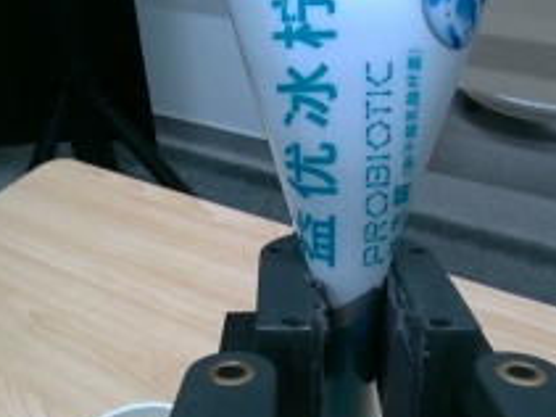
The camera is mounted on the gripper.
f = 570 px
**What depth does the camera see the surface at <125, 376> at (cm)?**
38.7cm

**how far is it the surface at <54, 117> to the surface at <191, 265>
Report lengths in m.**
1.176m

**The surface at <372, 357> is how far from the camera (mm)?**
94mm

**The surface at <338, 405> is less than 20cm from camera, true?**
yes

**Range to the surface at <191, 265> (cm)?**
47.6cm

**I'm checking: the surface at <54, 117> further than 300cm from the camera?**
no

